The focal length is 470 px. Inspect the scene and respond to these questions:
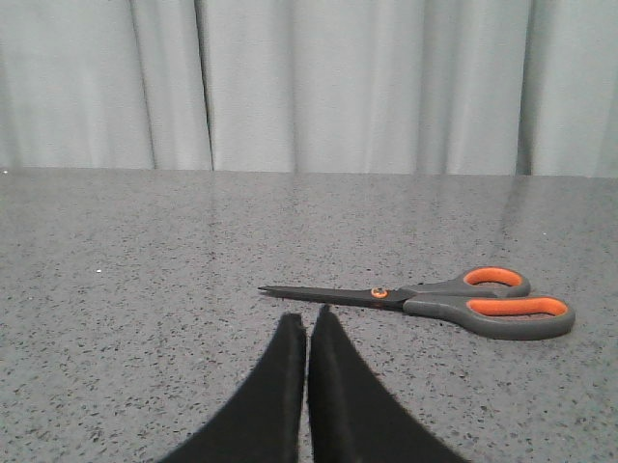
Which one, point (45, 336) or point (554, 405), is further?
point (45, 336)

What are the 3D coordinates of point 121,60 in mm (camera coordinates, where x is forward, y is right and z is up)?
(557, -219, 176)

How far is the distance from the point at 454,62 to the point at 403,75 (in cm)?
6.9

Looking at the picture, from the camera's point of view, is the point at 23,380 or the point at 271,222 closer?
the point at 23,380

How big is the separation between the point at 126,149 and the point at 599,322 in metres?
0.524

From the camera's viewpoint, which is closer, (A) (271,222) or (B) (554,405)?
(B) (554,405)

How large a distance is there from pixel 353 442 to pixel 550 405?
21.4 centimetres

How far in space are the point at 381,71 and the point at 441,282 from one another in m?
0.306

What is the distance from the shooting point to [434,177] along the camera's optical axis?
61.8 cm

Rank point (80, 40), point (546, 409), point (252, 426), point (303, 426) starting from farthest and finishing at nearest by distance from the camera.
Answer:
point (80, 40), point (546, 409), point (303, 426), point (252, 426)

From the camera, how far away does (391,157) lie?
61.4cm

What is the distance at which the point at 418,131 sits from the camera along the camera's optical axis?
0.616 m

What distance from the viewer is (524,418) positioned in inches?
8.99

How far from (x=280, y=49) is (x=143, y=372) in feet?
1.394

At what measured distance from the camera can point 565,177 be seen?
25.04 inches

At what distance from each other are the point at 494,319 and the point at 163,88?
0.462 m

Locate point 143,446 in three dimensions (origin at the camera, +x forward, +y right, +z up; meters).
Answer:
(0.206, -0.071, -0.100)

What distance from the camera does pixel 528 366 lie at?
0.870 ft

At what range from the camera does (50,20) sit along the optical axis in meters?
0.546

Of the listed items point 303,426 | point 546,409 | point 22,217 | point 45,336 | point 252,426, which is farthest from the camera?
point 22,217

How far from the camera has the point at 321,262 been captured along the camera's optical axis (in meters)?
0.375

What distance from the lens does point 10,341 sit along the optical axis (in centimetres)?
27.1

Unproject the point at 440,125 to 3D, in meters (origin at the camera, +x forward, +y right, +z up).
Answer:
(0.622, 0.171, 0.113)
